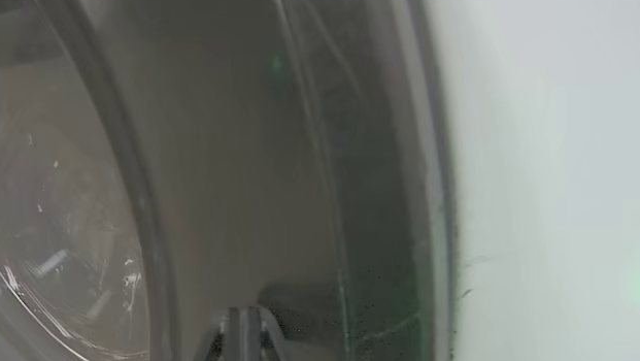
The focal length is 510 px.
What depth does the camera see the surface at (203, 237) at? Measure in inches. It's 4.6 inches away.
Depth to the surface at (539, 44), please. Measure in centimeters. Estimated at 10.1 centimeters.
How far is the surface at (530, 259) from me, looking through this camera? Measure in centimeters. Depth: 11.0 centimeters.
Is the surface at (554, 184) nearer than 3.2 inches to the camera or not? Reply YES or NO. NO
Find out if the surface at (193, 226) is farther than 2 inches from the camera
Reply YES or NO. YES
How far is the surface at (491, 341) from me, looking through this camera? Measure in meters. The depth is 0.119 meters.
